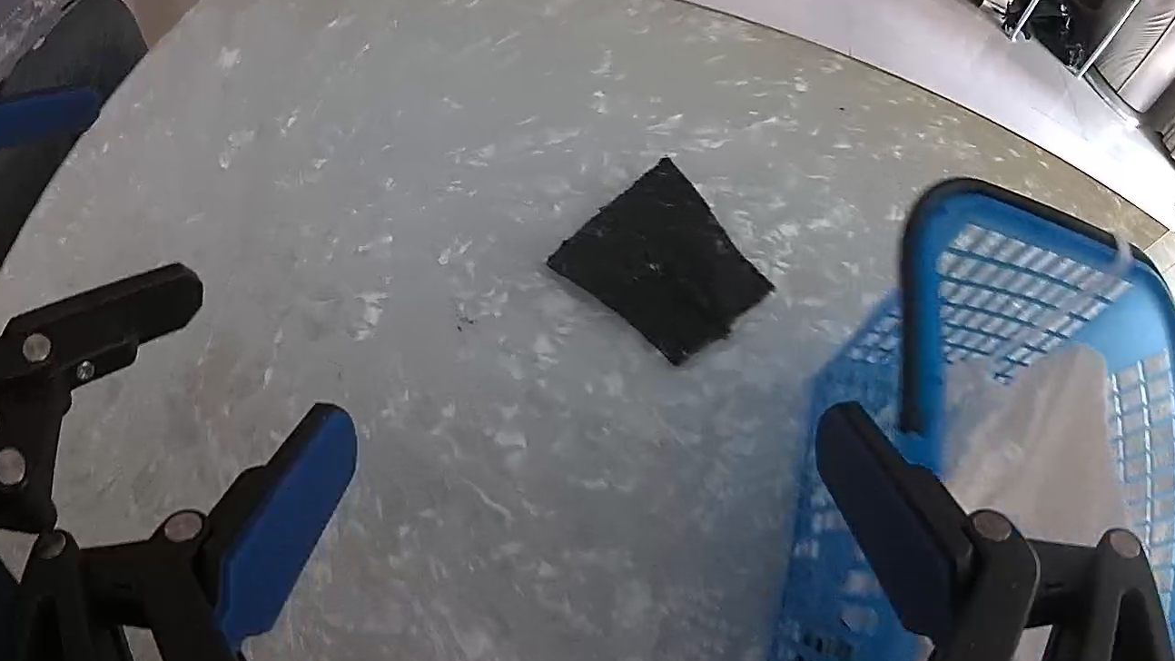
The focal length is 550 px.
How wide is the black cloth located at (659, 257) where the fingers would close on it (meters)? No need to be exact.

0.09 m

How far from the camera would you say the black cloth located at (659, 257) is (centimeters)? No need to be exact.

27 cm

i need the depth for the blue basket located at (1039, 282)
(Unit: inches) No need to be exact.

7 in

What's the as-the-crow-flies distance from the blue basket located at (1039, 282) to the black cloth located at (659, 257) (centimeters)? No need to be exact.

19 cm

